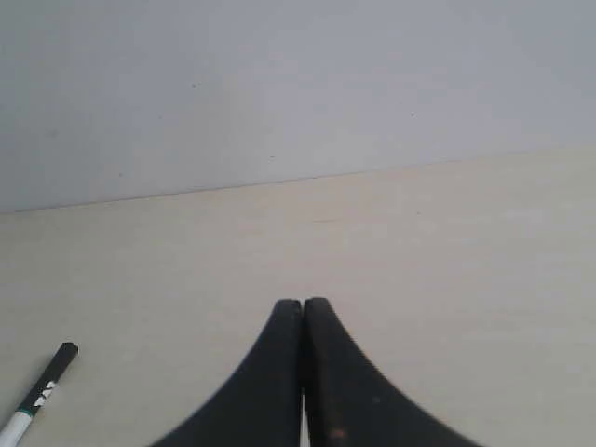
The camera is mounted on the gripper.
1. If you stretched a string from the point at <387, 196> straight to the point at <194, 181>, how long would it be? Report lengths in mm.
~288 mm
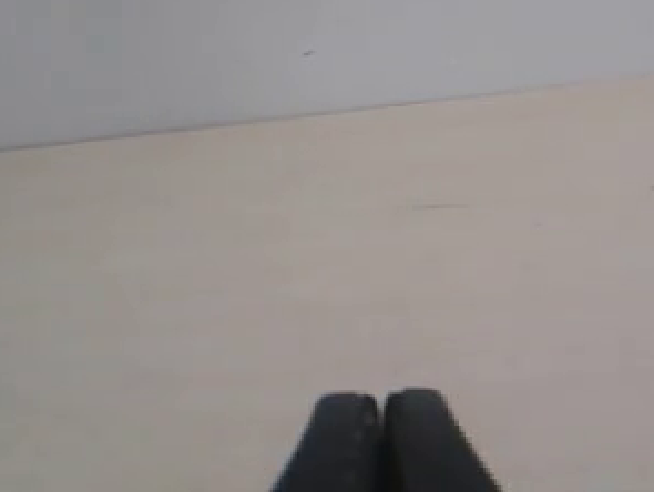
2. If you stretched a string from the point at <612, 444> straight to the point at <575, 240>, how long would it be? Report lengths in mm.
~142 mm
